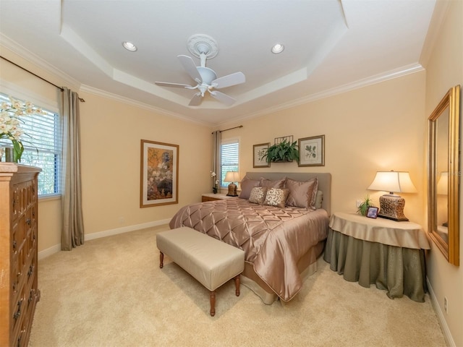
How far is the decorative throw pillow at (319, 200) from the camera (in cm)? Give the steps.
Endpoints: (320, 190), (318, 208)
Actual size ≈ 32.9 cm
Size in the image = sqrt((320 - 318)^2 + (208 - 190)^2) = 18 px
Focal length ≈ 180 px
Depth = focal length * actual size / size in the image = 180 * 32.9 / 18 = 329.0 cm
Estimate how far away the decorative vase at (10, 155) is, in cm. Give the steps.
Endpoints: (9, 146), (10, 162)
Actual size ≈ 11.6 cm
Size in the image = sqrt((10 - 9)^2 + (162 - 146)^2) = 16 px
Depth = focal length * actual size / size in the image = 180 * 11.6 / 16 = 130.5 cm
